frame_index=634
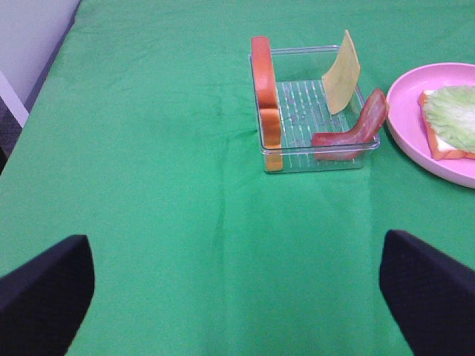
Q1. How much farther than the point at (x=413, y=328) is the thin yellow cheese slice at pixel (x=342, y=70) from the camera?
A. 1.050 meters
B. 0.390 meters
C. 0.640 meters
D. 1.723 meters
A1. B

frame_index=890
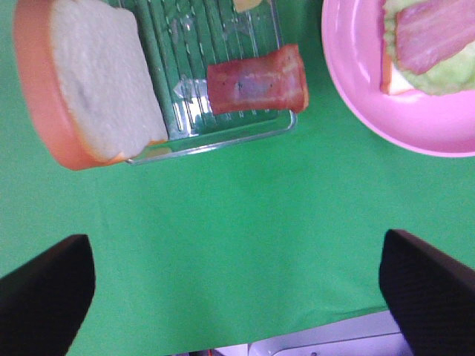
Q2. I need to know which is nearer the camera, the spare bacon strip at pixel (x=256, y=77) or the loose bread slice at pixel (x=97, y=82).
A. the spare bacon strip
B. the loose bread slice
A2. B

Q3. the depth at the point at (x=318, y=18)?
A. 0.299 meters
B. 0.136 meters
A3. A

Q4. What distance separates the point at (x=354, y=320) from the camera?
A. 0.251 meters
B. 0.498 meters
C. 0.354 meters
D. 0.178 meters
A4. C

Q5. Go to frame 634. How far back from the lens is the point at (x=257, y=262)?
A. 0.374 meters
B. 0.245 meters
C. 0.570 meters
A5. A

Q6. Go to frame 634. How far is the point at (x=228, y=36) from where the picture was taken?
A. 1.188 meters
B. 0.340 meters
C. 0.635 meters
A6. C

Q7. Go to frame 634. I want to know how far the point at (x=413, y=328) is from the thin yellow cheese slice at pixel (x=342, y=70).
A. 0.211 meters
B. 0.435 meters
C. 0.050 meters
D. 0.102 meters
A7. B

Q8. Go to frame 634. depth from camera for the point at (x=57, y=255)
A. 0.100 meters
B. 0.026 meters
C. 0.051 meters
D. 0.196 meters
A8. A

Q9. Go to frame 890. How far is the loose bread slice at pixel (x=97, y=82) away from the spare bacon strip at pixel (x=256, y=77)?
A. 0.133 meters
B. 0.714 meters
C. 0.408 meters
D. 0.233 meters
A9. A

